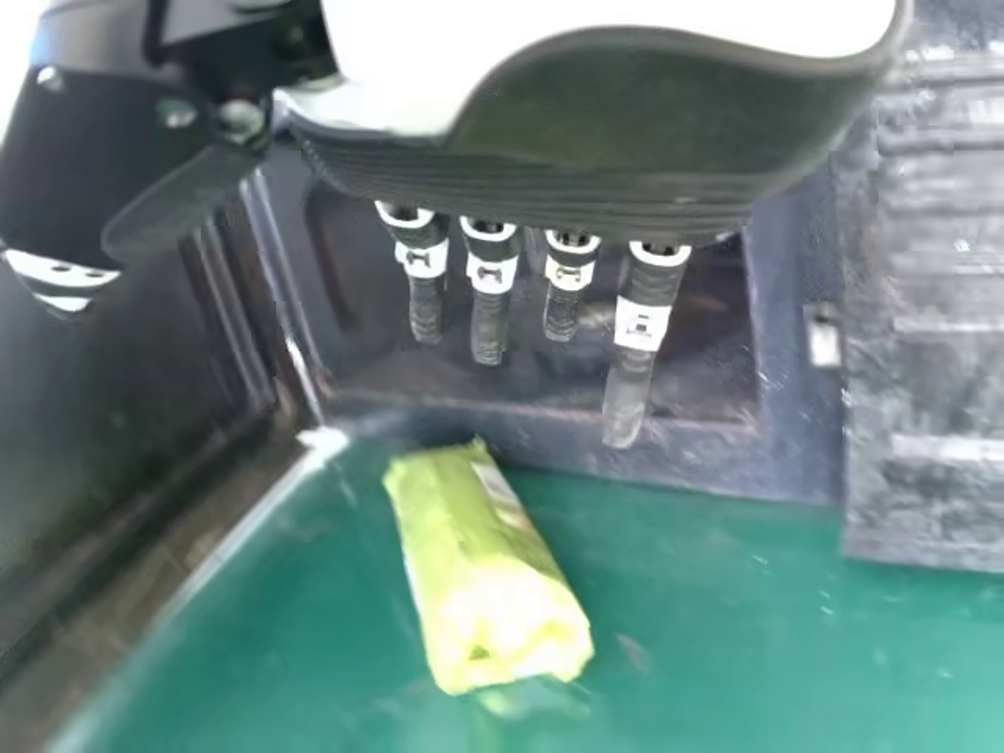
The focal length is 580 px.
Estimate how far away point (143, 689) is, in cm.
19.6
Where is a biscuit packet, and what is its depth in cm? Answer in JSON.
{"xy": [479, 567], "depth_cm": 18.5}
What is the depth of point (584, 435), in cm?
27.8
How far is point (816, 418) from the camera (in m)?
0.203
